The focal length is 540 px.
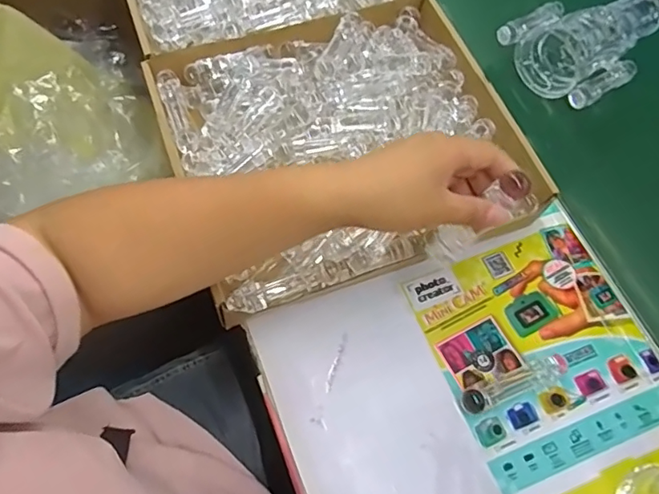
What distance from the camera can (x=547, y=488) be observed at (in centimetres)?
43.2

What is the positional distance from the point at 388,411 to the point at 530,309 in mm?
163

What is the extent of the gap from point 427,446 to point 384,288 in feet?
0.442

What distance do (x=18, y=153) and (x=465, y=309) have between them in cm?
56.5

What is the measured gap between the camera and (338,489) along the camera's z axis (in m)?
0.421

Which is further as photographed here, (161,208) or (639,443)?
(639,443)

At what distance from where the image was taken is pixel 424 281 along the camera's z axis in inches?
19.62

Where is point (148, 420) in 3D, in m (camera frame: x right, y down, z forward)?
(-0.169, 0.161, 0.496)

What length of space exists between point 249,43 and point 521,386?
0.414 meters

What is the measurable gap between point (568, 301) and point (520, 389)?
0.330ft

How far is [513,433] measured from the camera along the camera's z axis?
0.450 m

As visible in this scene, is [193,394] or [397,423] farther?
[193,394]

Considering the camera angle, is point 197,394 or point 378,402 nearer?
point 378,402

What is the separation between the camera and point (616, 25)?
1.972ft

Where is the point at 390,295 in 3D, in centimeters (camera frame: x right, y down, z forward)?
(5.4, 4.3, 48.4)

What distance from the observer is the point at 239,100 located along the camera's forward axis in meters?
0.501

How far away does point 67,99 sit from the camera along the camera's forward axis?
0.764m

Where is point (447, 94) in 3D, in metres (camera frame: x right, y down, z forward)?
(0.118, -0.154, 0.543)

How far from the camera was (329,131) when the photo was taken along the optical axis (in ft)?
1.690

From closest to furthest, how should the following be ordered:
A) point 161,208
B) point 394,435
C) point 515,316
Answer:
point 161,208
point 394,435
point 515,316

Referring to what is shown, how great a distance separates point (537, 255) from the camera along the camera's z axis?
0.518 meters

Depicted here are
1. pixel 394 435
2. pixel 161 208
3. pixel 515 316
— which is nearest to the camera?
pixel 161 208

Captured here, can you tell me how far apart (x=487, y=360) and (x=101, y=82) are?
67.7cm
